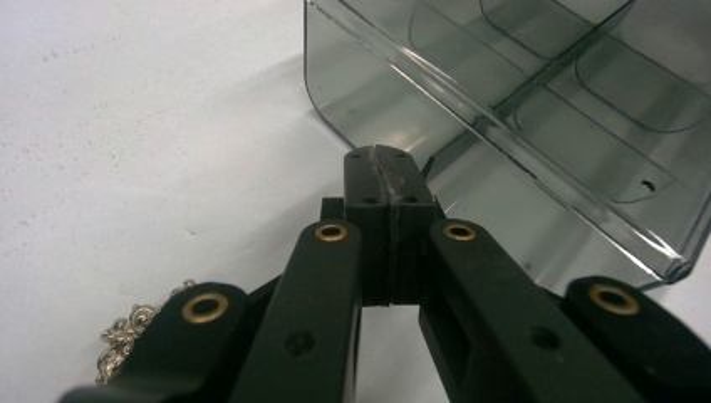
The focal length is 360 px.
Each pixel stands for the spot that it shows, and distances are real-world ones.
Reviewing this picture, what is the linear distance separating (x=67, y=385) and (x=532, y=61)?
0.729 feet

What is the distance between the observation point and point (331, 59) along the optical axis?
0.119 metres

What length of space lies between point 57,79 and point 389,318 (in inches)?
5.84

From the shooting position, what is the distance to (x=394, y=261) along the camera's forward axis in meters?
0.086

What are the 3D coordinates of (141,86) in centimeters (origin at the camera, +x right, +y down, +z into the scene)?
(-8.2, -4.4, 13.9)

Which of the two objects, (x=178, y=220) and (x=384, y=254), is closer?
(x=384, y=254)

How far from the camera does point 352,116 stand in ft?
0.427

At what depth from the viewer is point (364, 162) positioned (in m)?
0.104

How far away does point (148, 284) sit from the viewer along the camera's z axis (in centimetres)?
10.3

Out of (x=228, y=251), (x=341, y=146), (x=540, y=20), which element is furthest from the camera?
(x=540, y=20)

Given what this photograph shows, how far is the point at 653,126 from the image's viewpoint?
0.172 metres

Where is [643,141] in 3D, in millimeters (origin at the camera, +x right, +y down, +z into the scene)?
(134, -27, 167)

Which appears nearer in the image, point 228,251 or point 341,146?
point 228,251

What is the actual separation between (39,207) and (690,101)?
0.288 metres

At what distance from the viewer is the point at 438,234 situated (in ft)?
0.253

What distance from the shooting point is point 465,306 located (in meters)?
0.061

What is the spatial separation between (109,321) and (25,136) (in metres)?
0.074
